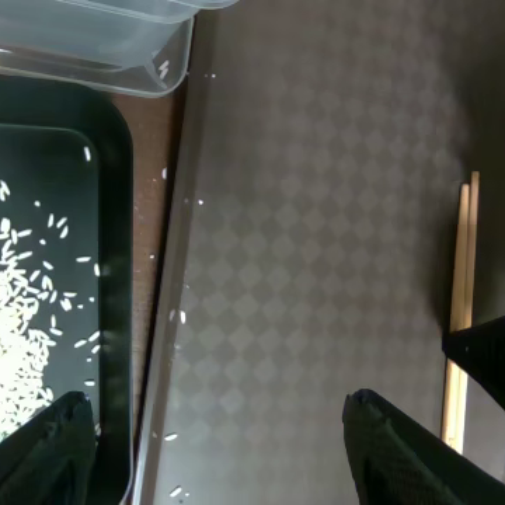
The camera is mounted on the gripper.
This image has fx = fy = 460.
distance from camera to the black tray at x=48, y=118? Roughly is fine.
approx. 21 cm

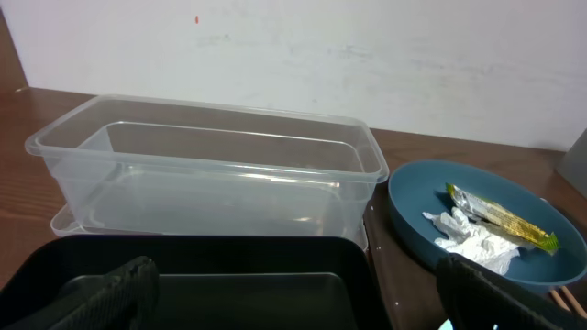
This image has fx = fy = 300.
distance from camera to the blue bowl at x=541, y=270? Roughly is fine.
approx. 29 cm

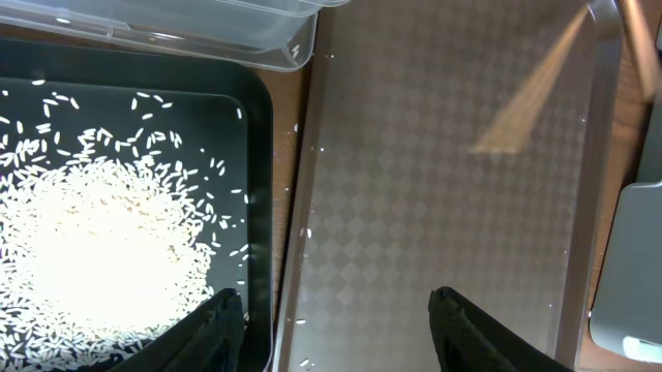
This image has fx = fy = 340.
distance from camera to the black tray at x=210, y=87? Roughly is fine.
approx. 21 cm

